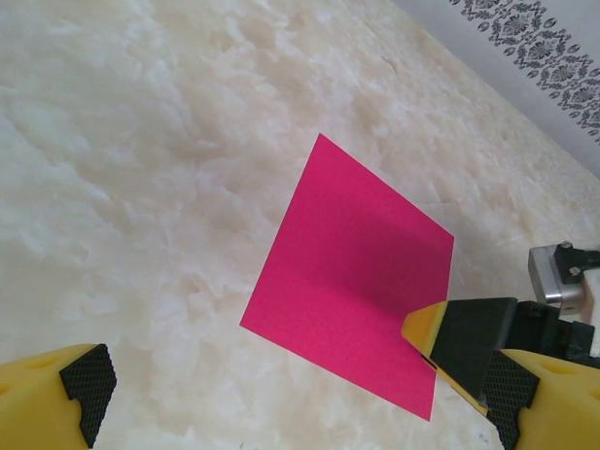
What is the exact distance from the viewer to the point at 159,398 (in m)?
0.217

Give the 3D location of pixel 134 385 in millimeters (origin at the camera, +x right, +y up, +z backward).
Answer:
(-93, -90, -212)

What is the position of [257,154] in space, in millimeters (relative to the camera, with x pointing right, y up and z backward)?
(-34, 57, -307)

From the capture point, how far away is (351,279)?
1.051 ft

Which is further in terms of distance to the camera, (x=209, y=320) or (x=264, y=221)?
(x=264, y=221)

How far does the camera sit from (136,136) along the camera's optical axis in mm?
257

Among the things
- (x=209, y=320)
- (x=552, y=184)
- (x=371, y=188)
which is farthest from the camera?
(x=552, y=184)

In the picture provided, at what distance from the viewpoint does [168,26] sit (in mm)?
298

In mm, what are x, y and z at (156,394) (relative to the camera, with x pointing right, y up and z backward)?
(-82, -97, -216)

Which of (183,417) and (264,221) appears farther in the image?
(264,221)

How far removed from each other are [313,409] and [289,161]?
0.192m

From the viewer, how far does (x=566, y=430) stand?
6.8cm

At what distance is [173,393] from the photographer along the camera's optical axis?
0.221 m

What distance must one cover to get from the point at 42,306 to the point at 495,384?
214 mm

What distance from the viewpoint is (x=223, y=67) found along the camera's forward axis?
31.5cm

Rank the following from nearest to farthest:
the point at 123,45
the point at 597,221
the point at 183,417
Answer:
the point at 183,417 < the point at 123,45 < the point at 597,221

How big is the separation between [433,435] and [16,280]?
32.2 centimetres

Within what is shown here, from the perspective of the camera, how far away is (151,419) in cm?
21.1

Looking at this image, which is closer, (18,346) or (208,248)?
(18,346)

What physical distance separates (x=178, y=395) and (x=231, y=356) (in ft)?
0.129

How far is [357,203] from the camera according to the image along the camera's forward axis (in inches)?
13.83

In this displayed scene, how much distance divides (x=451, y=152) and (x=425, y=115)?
5.5 cm

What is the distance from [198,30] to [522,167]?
1.587ft
